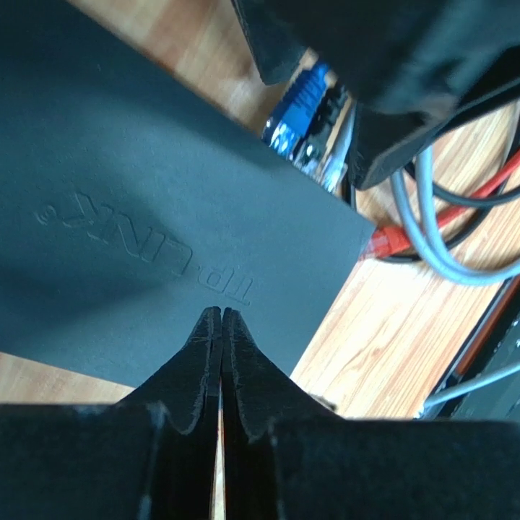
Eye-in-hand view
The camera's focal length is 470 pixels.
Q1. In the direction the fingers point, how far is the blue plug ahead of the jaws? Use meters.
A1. 0.072 m

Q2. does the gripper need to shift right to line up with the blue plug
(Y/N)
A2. Y

